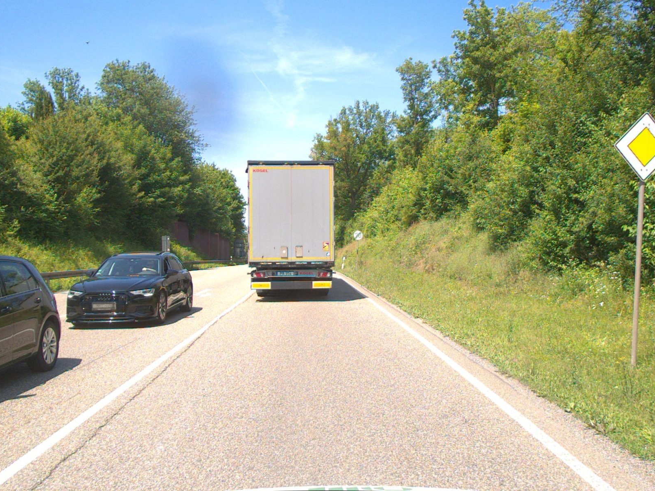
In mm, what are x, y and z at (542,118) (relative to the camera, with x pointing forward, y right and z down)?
(23397, 7599, -4281)

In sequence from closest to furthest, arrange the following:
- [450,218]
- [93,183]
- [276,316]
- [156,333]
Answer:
[156,333], [276,316], [450,218], [93,183]

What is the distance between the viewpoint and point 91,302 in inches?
504

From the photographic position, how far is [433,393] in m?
6.71

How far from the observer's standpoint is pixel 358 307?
17205 mm

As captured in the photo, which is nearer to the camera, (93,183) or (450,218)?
(450,218)

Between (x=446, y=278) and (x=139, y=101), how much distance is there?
58.7 meters

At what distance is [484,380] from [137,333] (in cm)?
689

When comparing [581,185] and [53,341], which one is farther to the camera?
[581,185]

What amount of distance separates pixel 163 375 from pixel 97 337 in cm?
422

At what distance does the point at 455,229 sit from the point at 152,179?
3622cm

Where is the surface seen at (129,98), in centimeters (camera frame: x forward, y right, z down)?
(7569, -2265, -1603)

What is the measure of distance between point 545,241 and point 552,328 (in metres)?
7.79

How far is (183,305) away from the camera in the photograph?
53.8 ft

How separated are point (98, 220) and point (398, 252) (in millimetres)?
22023

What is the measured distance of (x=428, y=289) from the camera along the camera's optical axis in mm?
22201

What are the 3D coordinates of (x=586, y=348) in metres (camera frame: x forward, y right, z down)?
(8.82, 3.44, 1.31)

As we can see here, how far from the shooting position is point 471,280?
850 inches

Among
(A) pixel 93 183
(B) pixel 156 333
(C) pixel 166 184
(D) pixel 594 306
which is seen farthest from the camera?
(C) pixel 166 184

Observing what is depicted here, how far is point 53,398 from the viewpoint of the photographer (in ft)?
21.9

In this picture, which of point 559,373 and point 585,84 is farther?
point 585,84

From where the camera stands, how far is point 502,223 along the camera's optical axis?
73.0ft

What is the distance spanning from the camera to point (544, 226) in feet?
61.2
